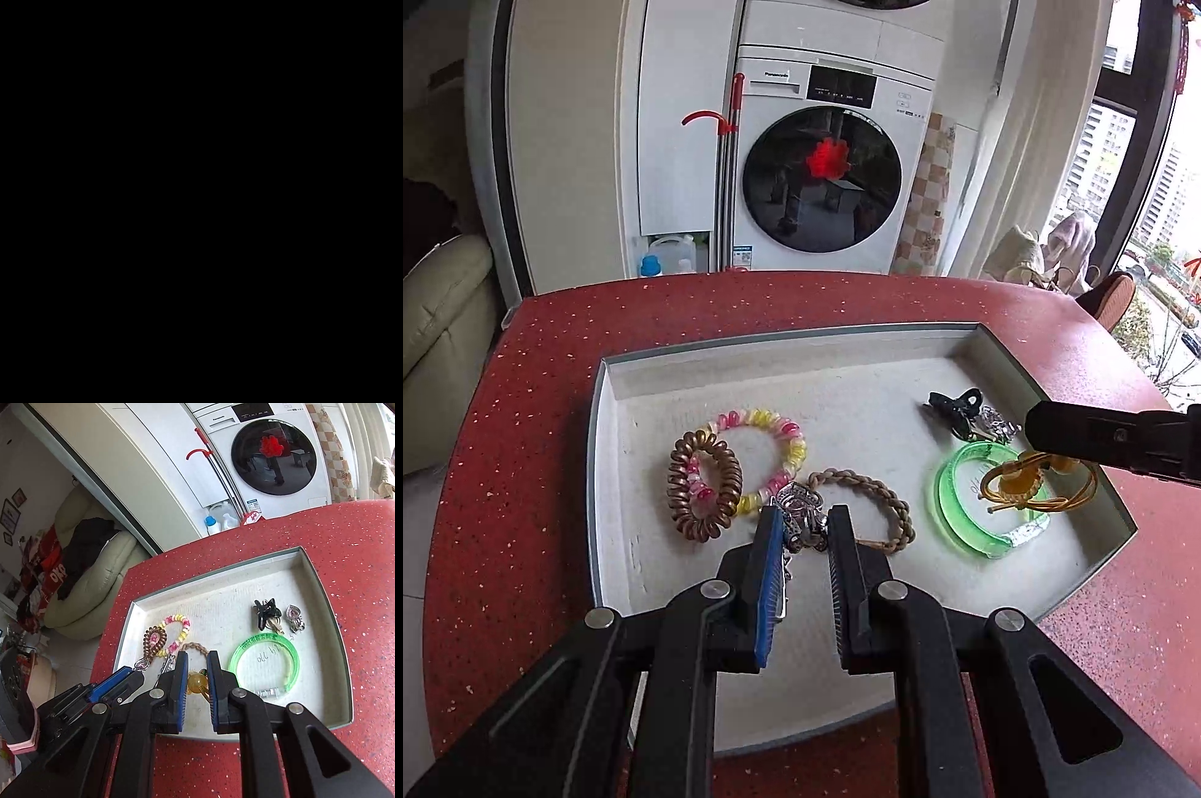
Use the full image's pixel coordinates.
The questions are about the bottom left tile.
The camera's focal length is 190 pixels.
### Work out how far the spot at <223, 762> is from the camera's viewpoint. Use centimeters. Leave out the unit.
14.0

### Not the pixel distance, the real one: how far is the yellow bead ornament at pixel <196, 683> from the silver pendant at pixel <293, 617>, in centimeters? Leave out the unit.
13.9

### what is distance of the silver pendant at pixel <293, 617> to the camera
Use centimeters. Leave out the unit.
19.0

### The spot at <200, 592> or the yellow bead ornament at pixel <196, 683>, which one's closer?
yellow bead ornament at pixel <196, 683>

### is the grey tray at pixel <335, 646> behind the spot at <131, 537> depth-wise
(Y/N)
N

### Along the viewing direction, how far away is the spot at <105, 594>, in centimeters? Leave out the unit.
89.4

